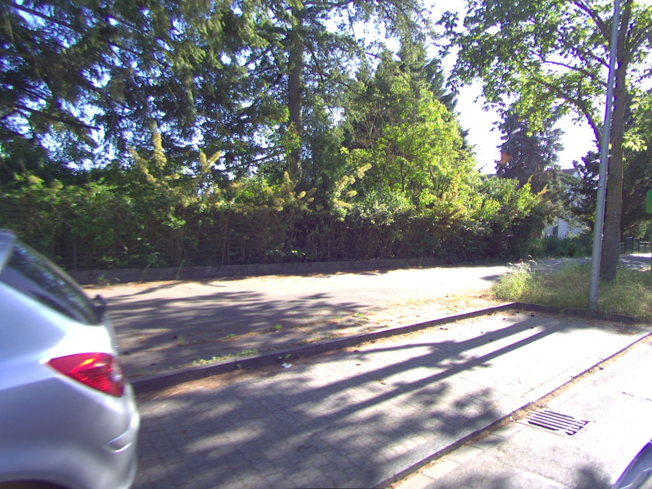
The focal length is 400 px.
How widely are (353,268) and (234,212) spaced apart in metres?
3.50

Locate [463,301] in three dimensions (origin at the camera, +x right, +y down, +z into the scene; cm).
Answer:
(251, 100, 731)

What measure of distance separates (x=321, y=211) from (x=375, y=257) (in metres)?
2.97

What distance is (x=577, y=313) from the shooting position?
722 centimetres

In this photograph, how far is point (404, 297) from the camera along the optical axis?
295 inches

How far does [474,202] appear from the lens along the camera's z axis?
1813 centimetres

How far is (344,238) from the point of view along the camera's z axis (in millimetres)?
11789

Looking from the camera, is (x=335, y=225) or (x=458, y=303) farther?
(x=335, y=225)

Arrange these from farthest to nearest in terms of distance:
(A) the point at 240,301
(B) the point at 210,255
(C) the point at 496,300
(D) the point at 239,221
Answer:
(D) the point at 239,221, (B) the point at 210,255, (C) the point at 496,300, (A) the point at 240,301

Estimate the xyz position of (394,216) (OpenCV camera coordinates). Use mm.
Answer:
(2179, -853, 12826)

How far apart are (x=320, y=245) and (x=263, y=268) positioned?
78.4 inches

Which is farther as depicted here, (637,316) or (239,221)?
(239,221)

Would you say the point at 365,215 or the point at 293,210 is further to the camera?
the point at 365,215

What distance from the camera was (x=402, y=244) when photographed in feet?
43.9

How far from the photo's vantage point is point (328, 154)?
38.7 ft

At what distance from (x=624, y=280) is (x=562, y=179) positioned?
2964 centimetres

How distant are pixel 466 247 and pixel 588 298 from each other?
754cm

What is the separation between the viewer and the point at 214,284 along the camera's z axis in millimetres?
7883

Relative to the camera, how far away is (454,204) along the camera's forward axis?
13308 millimetres

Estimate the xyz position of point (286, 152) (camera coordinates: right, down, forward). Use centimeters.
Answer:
(-119, -269, 1221)

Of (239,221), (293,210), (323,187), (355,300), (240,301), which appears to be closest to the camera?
(240,301)

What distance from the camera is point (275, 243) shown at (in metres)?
10.2

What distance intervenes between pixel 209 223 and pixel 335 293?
15.1 ft
